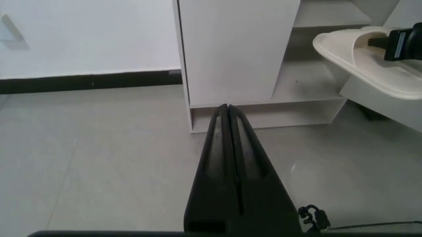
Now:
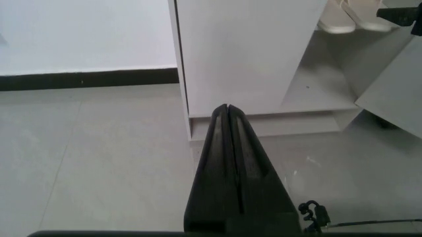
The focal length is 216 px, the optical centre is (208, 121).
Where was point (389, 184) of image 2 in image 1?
[376, 167]
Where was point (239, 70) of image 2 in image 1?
[232, 61]
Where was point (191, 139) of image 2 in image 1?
[192, 131]
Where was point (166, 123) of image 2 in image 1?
[169, 118]
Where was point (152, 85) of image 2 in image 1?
[156, 86]
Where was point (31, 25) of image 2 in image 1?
[51, 32]
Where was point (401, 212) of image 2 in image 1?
[387, 191]
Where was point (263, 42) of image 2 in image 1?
[252, 36]
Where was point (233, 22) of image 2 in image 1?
[225, 19]
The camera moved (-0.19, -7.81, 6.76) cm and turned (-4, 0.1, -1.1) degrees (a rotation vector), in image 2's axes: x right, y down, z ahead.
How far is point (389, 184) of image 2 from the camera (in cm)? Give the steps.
In image 1: (376, 167)
Lens distortion: too large to triangulate
Depth by eye ≈ 66.7 cm
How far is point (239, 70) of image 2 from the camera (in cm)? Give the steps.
In image 1: (232, 61)
Lens distortion: small
With the camera's turn undone = (232, 61) rotated by (4, -0.1, 1.1) degrees = (233, 45)
Parallax in y = 45 − 70 = -25 px
Pixels from centre = 45 − 121 = -76 px
Depth = (focal length × move down − pixels from centre × move ahead) ÷ parallax = (216 × (-7.81) − (-76) × 6.76) ÷ (-25) = (-1686.96 − (-513.76)) ÷ (-25) = -1173.2 ÷ (-25) = 46.9 cm
